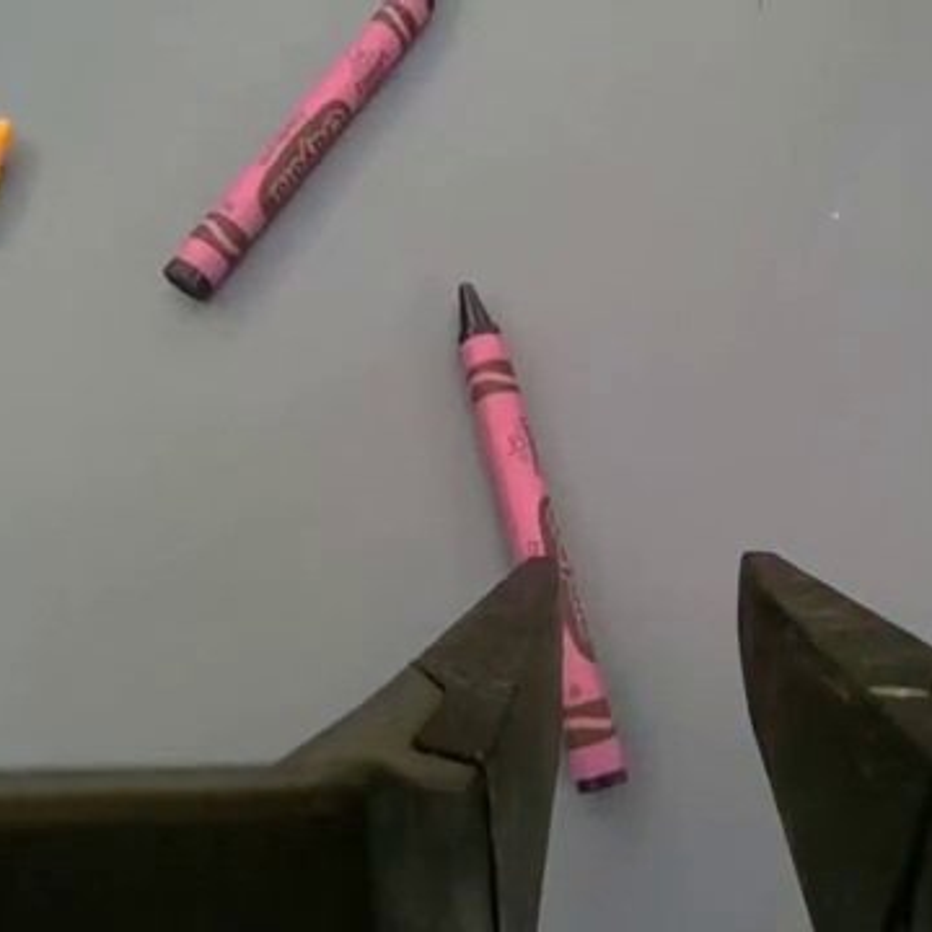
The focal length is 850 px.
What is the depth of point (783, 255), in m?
0.17
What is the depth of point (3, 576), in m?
0.14
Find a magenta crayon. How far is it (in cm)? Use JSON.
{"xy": [493, 379], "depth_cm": 14.7}
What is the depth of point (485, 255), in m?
0.16
